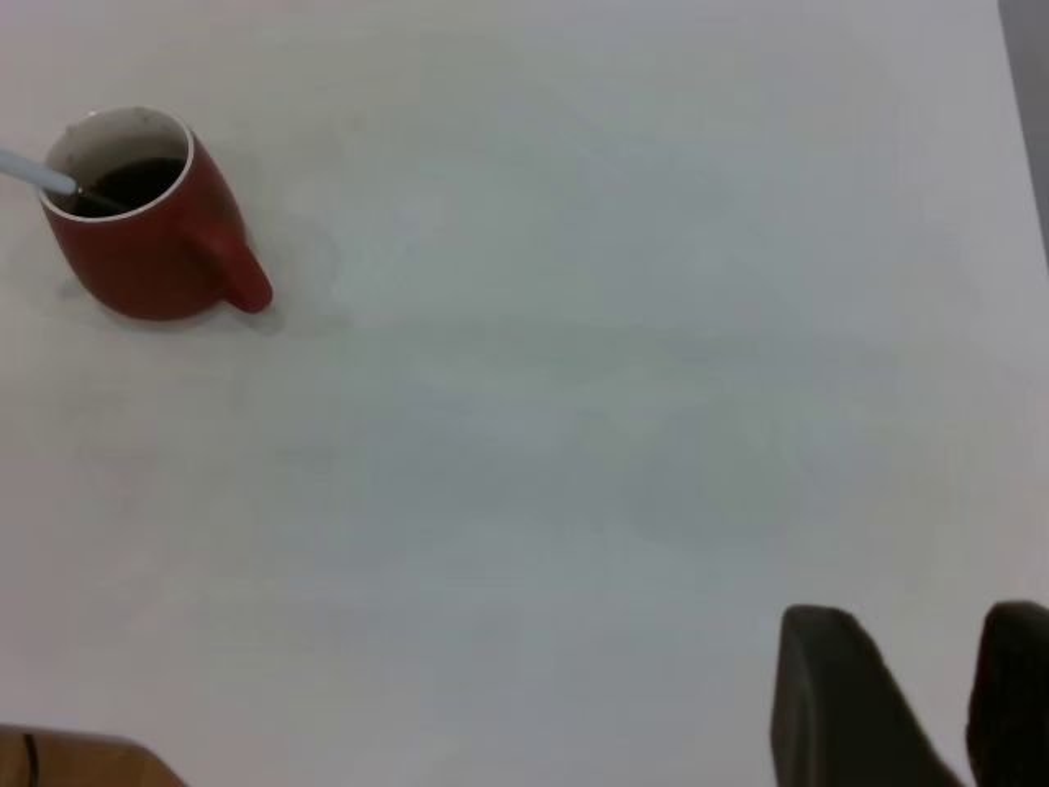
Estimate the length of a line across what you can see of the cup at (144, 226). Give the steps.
Real span ≈ 9.1 cm
Opposite edges: (68, 261), (228, 188)
Span in pixels = sqrt((228 - 68)^2 + (261 - 188)^2) = 176 px
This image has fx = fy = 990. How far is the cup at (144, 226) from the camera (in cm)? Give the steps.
Depth = focal length * real span / span in pixels = 990 * 9.1 / 176 = 51.2 cm
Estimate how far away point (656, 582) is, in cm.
49.7
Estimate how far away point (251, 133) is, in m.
0.650
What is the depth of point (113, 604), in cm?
49.6
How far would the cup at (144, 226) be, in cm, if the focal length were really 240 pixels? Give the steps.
Depth = focal length * real span / span in pixels = 240 * 9.1 / 176 = 12.4 cm
